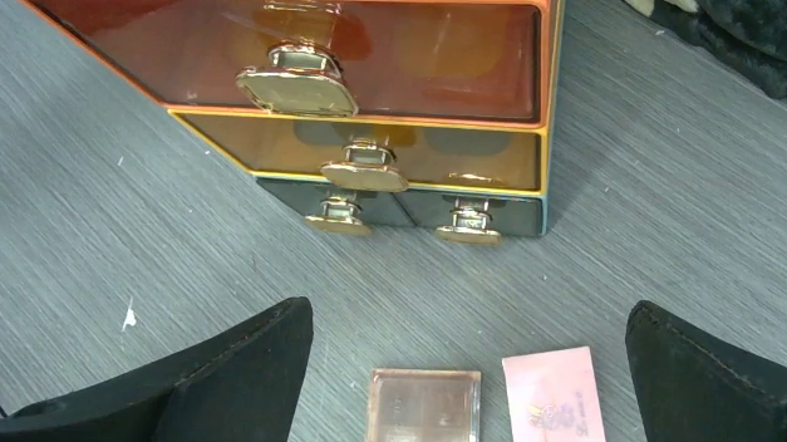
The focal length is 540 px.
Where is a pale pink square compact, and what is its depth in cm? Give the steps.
Position in the image: (554, 402)
Opposite edges: (510, 424), (600, 412)
Size in the image = √((600 - 510)² + (424 - 412)²) = 91 px
Real size ≈ 5.1 cm
Depth = focal length · real size / size in the image = 540 · 5.1 / 91 = 30.3 cm
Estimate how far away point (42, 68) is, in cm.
43.4
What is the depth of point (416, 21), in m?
0.156
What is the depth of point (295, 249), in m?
0.366
